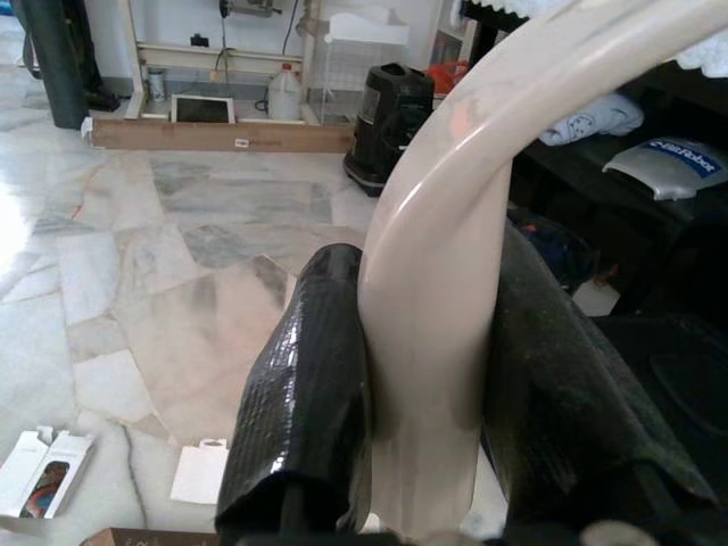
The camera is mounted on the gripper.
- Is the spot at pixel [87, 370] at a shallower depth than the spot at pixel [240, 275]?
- yes
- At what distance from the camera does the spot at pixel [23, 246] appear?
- 112.1cm
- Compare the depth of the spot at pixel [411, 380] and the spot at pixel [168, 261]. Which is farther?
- the spot at pixel [168, 261]
